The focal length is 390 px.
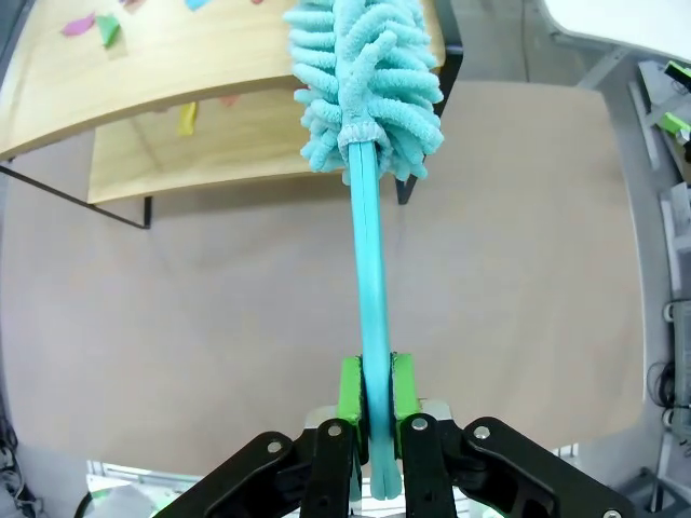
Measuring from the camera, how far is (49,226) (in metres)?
0.57

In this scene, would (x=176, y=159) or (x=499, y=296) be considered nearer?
(x=176, y=159)

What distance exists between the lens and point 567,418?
1.701ft

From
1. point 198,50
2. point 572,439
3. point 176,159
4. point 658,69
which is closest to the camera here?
point 198,50

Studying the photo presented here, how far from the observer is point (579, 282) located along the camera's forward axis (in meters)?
0.54

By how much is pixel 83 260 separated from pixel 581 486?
0.71 meters

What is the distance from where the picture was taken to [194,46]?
0.22 m

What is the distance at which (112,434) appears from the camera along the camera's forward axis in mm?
532

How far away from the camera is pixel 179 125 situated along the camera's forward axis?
16.12 inches

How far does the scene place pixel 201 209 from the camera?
0.56 metres

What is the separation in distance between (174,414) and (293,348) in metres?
0.22

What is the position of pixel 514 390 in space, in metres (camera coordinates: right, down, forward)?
(0.241, 0.183, 0.526)

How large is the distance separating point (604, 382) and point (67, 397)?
0.91 meters

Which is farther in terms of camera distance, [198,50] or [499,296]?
[499,296]

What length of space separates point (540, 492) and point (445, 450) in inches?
1.14

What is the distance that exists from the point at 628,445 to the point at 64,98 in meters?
2.12

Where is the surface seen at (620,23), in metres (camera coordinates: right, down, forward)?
(0.587, -0.531, 0.587)

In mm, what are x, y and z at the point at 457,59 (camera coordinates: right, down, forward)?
(66, -128, 214)

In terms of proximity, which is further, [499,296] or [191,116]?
[499,296]

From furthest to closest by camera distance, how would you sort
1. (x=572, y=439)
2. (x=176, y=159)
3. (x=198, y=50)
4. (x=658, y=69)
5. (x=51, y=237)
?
(x=658, y=69), (x=51, y=237), (x=572, y=439), (x=176, y=159), (x=198, y=50)

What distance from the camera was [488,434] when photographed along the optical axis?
94 mm

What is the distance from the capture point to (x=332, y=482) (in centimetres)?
8.3

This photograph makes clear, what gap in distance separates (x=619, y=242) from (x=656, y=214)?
136.9 cm
